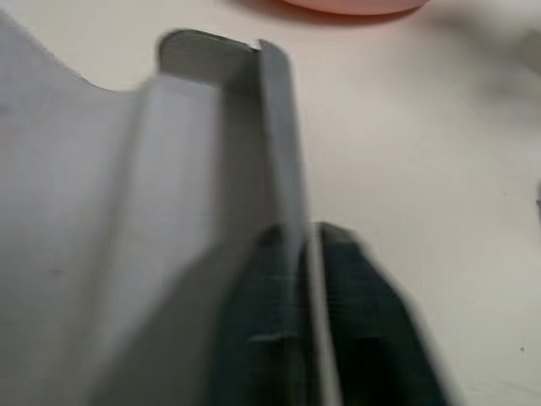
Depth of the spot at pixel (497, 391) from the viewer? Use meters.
I'd estimate 0.102 m.
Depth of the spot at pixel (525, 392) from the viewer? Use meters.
I'd estimate 0.102 m.
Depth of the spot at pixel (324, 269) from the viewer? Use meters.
I'd estimate 0.073 m.
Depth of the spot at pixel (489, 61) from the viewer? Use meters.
I'd estimate 0.203 m.
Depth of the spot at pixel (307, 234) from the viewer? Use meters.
I'd estimate 0.106 m.
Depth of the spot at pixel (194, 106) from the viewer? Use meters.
I'd estimate 0.139 m.
